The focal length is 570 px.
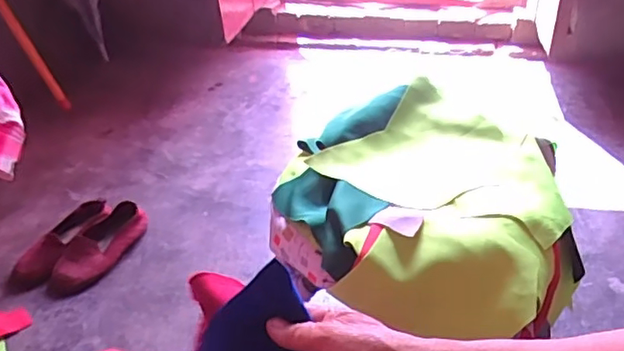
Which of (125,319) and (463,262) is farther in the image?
(125,319)

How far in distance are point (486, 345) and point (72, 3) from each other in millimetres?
1879

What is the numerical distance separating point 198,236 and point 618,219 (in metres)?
0.875

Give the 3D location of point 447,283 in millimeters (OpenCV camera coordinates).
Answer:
(116, 92, 472)

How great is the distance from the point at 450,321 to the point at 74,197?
1.107 m

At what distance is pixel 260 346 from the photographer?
0.397 metres

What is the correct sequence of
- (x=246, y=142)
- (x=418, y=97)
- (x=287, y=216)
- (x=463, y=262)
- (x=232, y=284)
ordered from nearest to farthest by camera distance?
(x=232, y=284)
(x=463, y=262)
(x=287, y=216)
(x=418, y=97)
(x=246, y=142)

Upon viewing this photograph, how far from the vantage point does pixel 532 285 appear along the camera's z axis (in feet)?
1.541

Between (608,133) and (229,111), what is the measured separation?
1.033 meters

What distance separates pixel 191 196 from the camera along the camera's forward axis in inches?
51.80

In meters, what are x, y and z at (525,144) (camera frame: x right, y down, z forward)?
(0.243, -0.036, 0.626)

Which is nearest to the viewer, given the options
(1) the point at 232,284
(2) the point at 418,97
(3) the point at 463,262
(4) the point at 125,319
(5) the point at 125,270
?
(1) the point at 232,284

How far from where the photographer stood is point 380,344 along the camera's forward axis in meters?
0.351

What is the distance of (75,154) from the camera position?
58.42 inches

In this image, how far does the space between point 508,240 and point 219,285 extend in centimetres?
25.5

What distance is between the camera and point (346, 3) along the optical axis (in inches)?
81.36

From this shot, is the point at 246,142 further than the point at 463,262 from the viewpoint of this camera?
Yes

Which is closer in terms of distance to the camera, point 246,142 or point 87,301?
point 87,301

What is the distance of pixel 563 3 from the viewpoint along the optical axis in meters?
1.482

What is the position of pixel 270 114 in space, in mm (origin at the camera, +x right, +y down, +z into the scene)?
(-110, -167, 1606)

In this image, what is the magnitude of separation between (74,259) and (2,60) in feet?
2.500

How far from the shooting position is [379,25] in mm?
1859

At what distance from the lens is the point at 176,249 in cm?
115.7
